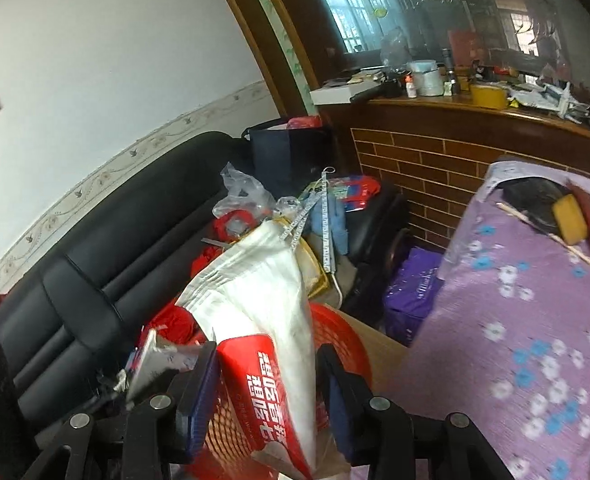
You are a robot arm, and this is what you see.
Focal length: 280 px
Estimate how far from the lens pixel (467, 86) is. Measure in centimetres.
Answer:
63.6 cm
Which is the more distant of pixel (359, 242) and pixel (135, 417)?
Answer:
pixel (359, 242)
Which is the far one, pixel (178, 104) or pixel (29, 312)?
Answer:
pixel (178, 104)
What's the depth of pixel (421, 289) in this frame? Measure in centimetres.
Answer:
88.2 cm
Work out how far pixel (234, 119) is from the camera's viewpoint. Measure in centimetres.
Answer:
132.0 cm
